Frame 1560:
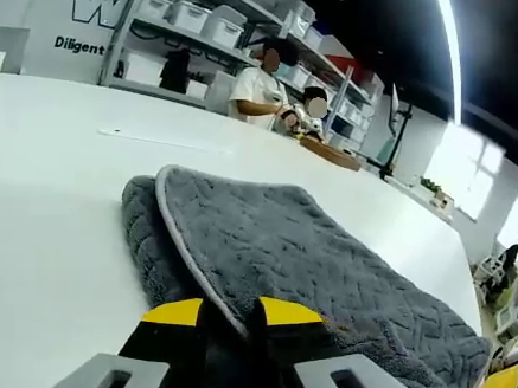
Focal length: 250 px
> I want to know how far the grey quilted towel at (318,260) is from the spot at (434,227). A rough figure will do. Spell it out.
ninety-nine centimetres
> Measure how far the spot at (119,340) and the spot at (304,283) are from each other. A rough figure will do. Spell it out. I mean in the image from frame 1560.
twelve centimetres
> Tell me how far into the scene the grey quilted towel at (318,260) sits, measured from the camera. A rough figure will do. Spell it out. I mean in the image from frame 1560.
twenty centimetres
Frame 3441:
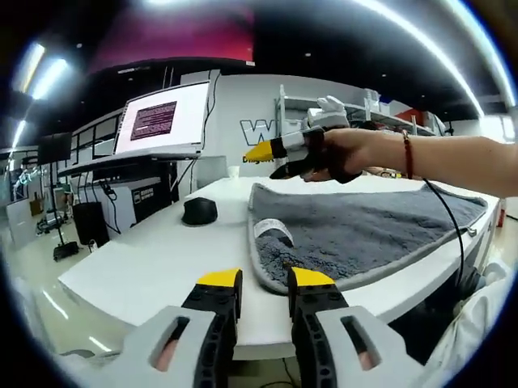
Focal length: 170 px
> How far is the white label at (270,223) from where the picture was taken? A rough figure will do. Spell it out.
eighteen centimetres
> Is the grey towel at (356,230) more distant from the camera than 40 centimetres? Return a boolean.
false
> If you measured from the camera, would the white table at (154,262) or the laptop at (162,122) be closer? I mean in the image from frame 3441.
the white table
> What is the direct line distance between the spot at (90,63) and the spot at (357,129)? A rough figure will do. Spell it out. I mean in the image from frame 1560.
four hundred thirty-five centimetres
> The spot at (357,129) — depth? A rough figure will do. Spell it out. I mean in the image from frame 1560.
four hundred forty-one centimetres
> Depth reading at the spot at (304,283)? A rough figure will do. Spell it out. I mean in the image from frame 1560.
seventeen centimetres
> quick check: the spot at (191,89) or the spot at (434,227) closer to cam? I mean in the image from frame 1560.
the spot at (434,227)
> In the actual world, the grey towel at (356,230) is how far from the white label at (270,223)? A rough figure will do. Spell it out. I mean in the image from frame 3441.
eleven centimetres
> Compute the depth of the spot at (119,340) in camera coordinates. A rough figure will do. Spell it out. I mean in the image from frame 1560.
nine centimetres
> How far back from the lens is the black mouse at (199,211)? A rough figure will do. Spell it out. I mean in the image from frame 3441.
twenty-six centimetres
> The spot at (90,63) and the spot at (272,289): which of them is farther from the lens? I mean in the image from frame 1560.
the spot at (90,63)
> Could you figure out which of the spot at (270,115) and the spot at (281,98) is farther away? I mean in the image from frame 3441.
the spot at (270,115)
